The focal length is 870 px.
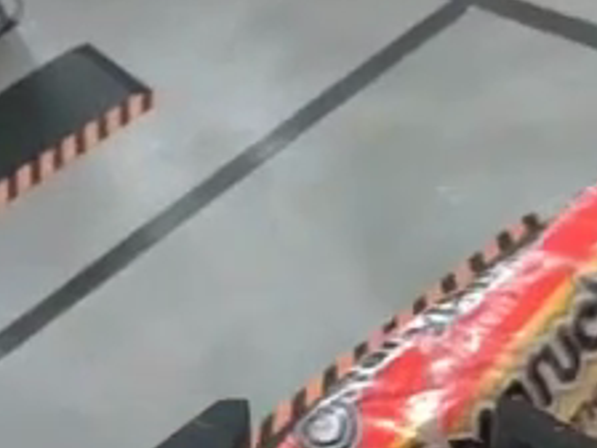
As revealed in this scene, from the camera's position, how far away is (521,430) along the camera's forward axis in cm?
9.2

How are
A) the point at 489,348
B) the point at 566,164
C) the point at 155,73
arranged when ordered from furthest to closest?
the point at 155,73 → the point at 566,164 → the point at 489,348

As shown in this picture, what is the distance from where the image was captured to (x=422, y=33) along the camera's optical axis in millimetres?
2034

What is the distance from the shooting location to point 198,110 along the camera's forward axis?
208.7cm

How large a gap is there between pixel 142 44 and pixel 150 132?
17.40 inches

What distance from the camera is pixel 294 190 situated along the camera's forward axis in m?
1.762

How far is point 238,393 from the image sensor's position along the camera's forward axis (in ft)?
4.669

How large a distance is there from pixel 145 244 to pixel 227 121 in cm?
39.5

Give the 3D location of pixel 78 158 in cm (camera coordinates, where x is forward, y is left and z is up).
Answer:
(209.2, 52.7, 15.3)

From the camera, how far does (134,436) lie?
4.659 ft

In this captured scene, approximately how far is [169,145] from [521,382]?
1898 mm

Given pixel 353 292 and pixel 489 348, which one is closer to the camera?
pixel 489 348

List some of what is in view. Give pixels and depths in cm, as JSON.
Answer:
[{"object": "upright packet", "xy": [550, 377], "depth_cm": 16.5}]

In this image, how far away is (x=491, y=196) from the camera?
5.193 feet

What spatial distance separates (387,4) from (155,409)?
1215mm

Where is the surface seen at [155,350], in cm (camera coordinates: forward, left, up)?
(155.2, 25.8, -23.0)

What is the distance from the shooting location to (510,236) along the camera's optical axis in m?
1.497

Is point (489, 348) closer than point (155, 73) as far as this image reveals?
Yes
